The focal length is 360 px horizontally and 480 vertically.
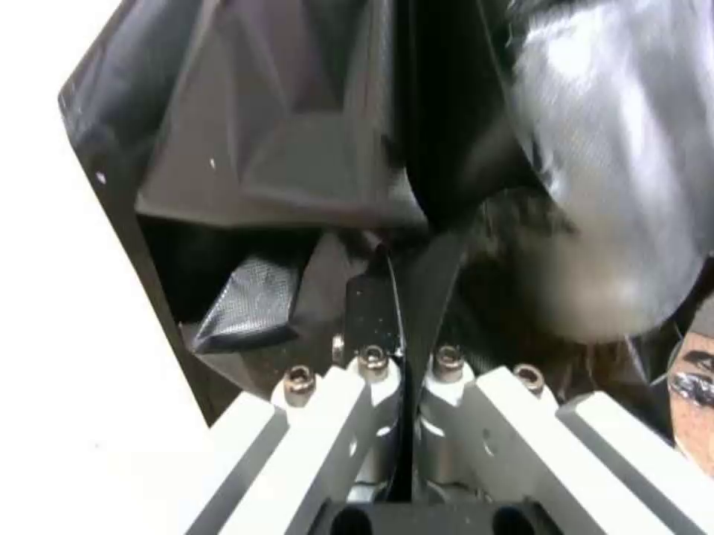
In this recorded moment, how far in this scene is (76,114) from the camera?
13.7 cm

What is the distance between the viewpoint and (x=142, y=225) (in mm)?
145

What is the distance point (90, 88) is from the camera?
5.41 inches

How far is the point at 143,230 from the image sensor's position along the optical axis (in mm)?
145
